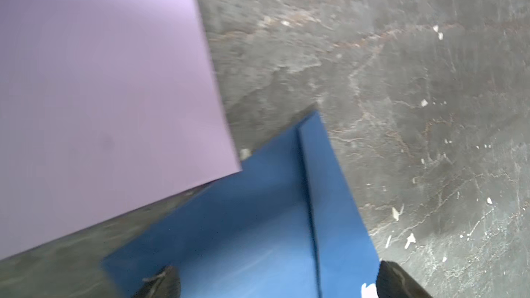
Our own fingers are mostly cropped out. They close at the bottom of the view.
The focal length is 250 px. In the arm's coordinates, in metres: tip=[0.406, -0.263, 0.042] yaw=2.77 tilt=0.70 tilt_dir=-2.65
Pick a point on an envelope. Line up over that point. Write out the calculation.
Envelope: at (269, 248)
Going straight down, the gripper lands at: (255, 258)
Gap right in the picture ≈ 0.007 m
Gap up in the picture ≈ 0.003 m
Picture right, in the arm's axes = (cos(yaw), sin(yaw)) = (cos(2.77), sin(2.77)) = (-0.932, 0.363)
Picture up, in the arm's axes = (-sin(yaw), cos(yaw)) = (-0.363, -0.932)
Move = gap right × picture right + gap up × picture up = 0.007 × (-0.932, 0.363) + 0.003 × (-0.363, -0.932) = (-0.008, 0.000) m
Target = tip + move = (0.406, -0.263) + (-0.008, 0.000) = (0.398, -0.263) m
Length of the move = √((-0.008)² + 0.000²) = 0.008 m
Lined up already (within 0.02 m)? 0.008 < 0.02, so yes
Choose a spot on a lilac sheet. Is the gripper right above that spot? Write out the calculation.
Lilac sheet: at (77, 122)
Going straight down, the gripper lands at: (255, 258)
Gap right in the picture ≈ -0.066 m
Gap up in the picture ≈ 0.056 m
Picture right, in the arm's axes = (cos(yaw), sin(yaw)) = (cos(2.77), sin(2.77)) = (-0.932, 0.363)
Picture up, in the arm's axes = (-sin(yaw), cos(yaw)) = (-0.363, -0.932)
Move = gap right × picture right + gap up × picture up = -0.066 × (-0.932, 0.363) + 0.056 × (-0.363, -0.932) = (0.041, -0.076) m
Target = tip + move = (0.406, -0.263) + (0.041, -0.076) = (0.447, -0.339) m
Length of the move = √(0.041² + (-0.076)²) = 0.086 m
Lined up (within 0.02 m)? 0.086 ≥ 0.02, so no
